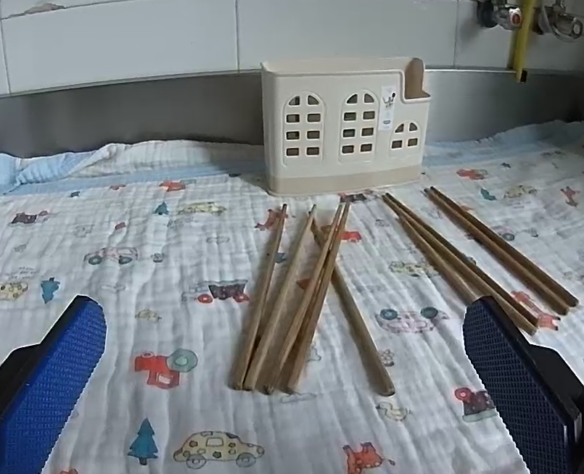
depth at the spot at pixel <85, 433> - 235 millimetres
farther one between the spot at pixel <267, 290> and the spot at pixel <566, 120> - The spot at pixel <566, 120>
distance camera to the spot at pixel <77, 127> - 537 millimetres
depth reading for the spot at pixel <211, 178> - 534 millimetres
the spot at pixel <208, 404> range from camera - 265 millimetres
